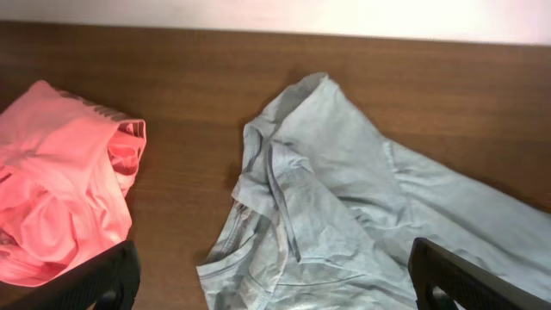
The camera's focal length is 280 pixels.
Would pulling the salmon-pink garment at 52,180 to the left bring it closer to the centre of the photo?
no

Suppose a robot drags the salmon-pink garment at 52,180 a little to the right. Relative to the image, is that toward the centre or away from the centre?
toward the centre

